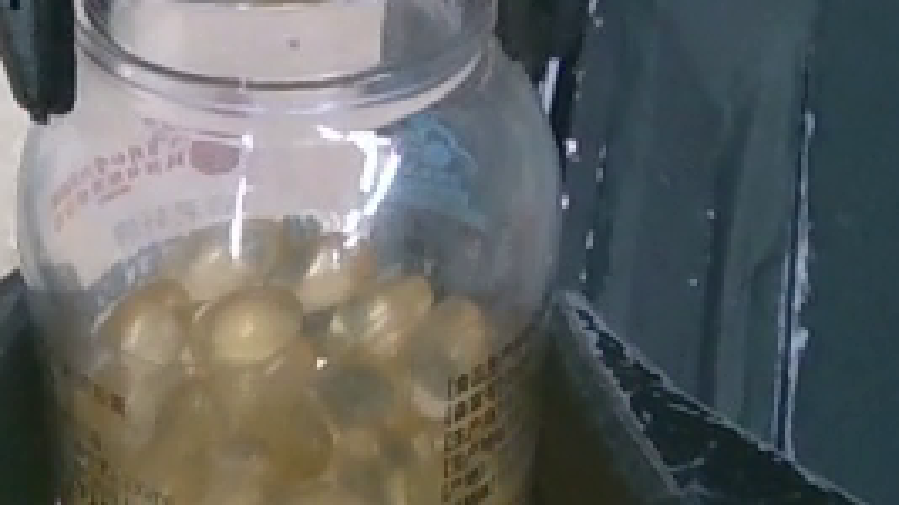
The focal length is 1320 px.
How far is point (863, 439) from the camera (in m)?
0.296
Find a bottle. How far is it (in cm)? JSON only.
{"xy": [294, 196], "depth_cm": 10.4}
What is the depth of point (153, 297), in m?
0.107
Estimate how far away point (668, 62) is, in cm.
32.5
